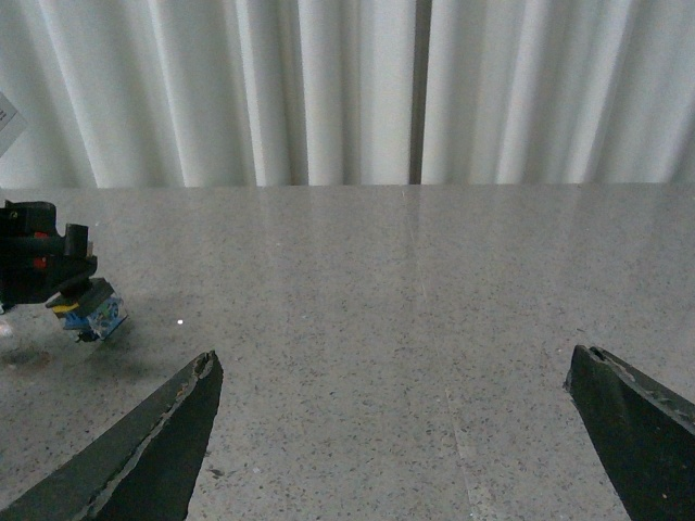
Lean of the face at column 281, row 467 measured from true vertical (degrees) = 90
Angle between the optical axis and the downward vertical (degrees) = 60
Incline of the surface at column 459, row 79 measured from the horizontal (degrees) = 89
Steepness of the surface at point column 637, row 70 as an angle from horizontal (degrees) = 89
